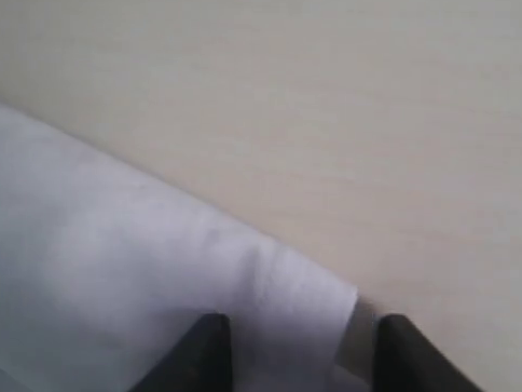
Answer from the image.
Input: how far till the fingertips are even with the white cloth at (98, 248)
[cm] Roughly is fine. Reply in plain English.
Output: Depth-wise, along the approach, the white cloth at (98, 248) lies in front of the fingers by 2 centimetres.
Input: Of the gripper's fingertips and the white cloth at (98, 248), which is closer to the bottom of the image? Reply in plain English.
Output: The gripper's fingertips are closer to the bottom edge than the white cloth at (98, 248).
